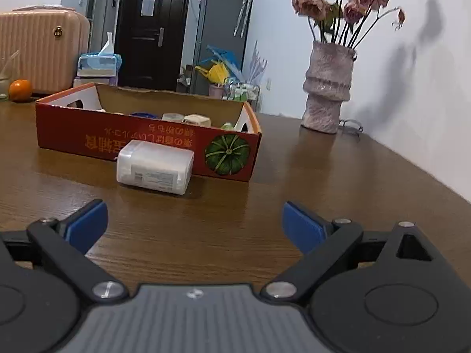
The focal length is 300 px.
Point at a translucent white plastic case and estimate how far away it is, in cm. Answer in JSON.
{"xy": [155, 167], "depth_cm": 32.5}
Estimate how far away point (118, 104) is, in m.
0.602
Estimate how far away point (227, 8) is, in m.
3.021
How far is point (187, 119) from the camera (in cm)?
54.6
